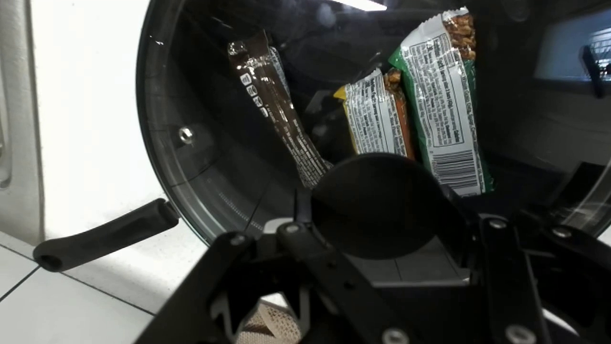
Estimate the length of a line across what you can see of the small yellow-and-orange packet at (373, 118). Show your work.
Real size ≈ 3.9 cm
Opposite edges: (348, 123), (406, 112)
Size in the image = √((406 − 348)² + (123 − 112)²) = 59 px
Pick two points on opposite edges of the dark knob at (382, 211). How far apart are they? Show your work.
Real size ≈ 5.1 cm
Opposite edges: (354, 157), (405, 254)
Size in the image = √((405 − 354)² + (254 − 157)²) = 110 px
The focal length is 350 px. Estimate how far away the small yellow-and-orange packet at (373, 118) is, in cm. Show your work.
Depth = focal length × real size ÷ size in the image = 350 × 3.9 ÷ 59 = 23.1 cm
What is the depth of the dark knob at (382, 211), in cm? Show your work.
Depth = focal length × real size ÷ size in the image = 350 × 5.1 ÷ 110 = 16.2 cm
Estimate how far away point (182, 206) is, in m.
0.255
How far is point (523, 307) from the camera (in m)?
0.076
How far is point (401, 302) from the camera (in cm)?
8.8
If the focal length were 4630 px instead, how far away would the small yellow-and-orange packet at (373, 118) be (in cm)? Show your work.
Depth = focal length × real size ÷ size in the image = 4630 × 3.9 ÷ 59 = 306.1 cm
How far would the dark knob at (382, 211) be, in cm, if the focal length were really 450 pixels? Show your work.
Depth = focal length × real size ÷ size in the image = 450 × 5.1 ÷ 110 = 20.9 cm
